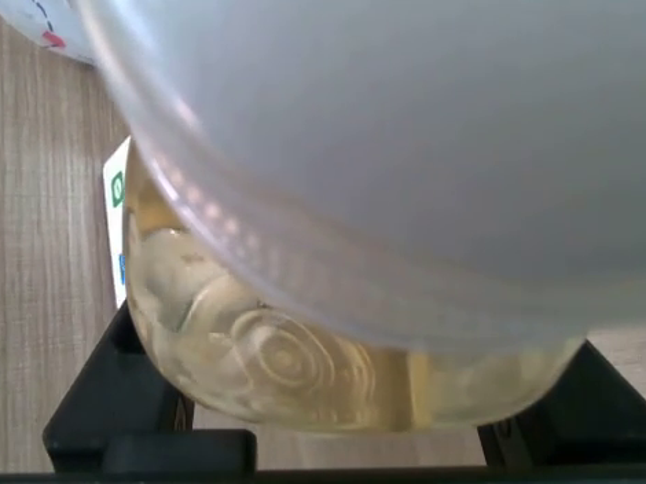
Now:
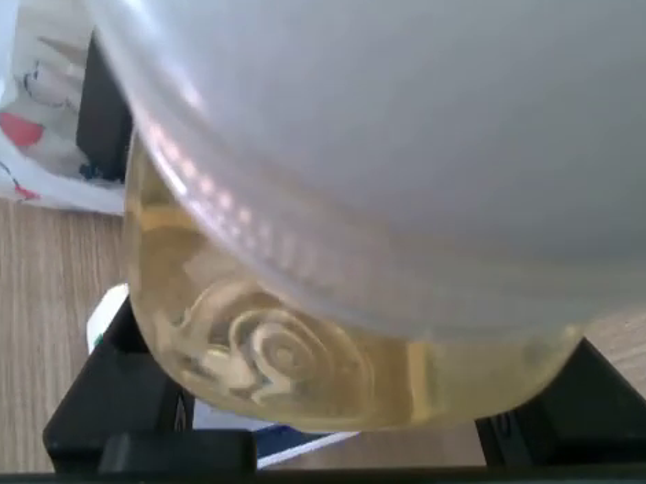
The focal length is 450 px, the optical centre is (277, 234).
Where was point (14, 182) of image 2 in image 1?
[47, 24]
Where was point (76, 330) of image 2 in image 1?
[91, 171]
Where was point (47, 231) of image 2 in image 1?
[66, 80]
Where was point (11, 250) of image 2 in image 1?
[35, 91]
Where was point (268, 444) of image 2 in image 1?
hidden
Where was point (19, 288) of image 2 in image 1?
[43, 126]
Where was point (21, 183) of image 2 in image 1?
[53, 27]
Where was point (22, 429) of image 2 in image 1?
[47, 241]
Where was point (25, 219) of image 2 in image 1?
[47, 65]
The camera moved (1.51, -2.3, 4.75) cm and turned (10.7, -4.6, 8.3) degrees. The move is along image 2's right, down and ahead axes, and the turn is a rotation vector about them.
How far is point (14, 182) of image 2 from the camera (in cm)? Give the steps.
In image 1: (47, 24)
Lens distortion: small
With the camera's turn undone = (47, 24) rotated by (-10.7, 4.6, -8.3) degrees = (83, 153)
Disparity in x = 83 - 14 = 69 px
Pixels from centre = 83 - 277 = -194 px
Depth = (focal length * move right - pixels from centre * move ahead) / disparity = (450 * 1.51 - (-194) * 4.75) / 69 = (679.5 - (-921.5)) / 69 = 1601 / 69 = 23.2 cm
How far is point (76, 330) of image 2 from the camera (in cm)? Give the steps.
In image 1: (91, 171)
Lens distortion: small
With the camera's turn undone = (91, 171) rotated by (-10.7, 4.6, -8.3) degrees = (132, 280)
Disparity in x = 132 - 76 = 56 px
Pixels from centre = 132 - 277 = -145 px
Depth = (focal length * move right - pixels from centre * move ahead) / disparity = (450 * 1.51 - (-145) * 4.75) / 56 = (679.5 - (-688.75)) / 56 = 1368.25 / 56 = 24.4 cm
